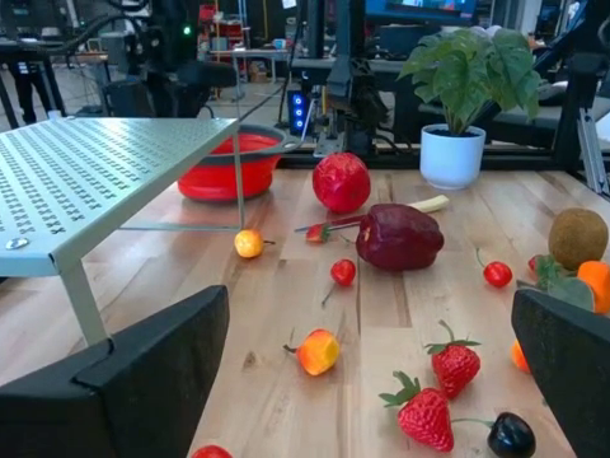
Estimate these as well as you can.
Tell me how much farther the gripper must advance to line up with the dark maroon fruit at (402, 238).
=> Approx. 29.4cm.
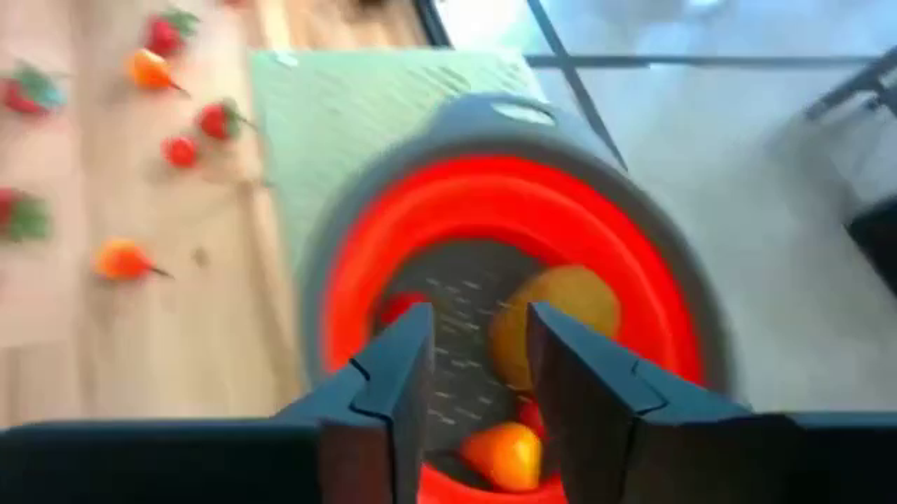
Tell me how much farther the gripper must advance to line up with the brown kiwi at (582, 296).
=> Approx. 11.7cm.
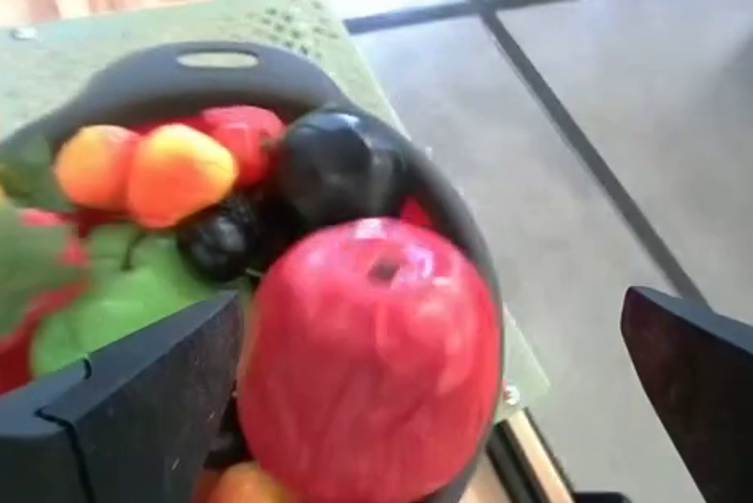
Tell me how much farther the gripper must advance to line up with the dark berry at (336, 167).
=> Approx. 8.9cm.
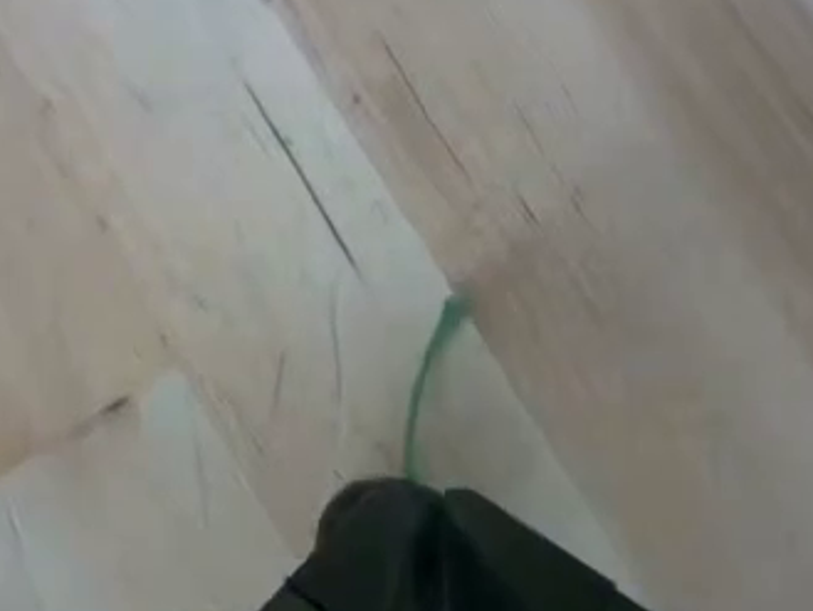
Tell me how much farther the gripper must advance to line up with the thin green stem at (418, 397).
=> Approx. 2.7cm.
